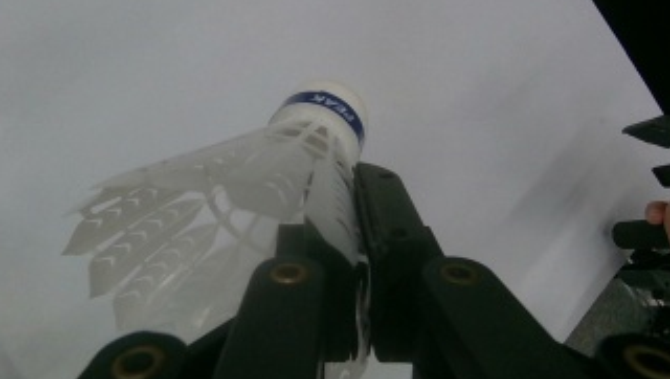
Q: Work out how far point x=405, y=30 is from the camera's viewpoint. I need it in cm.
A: 35.6 cm
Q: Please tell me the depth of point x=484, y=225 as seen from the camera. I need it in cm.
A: 36.0 cm
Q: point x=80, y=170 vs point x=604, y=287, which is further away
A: point x=604, y=287
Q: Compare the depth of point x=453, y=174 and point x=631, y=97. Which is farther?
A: point x=631, y=97
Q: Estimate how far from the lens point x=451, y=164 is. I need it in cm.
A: 35.6 cm
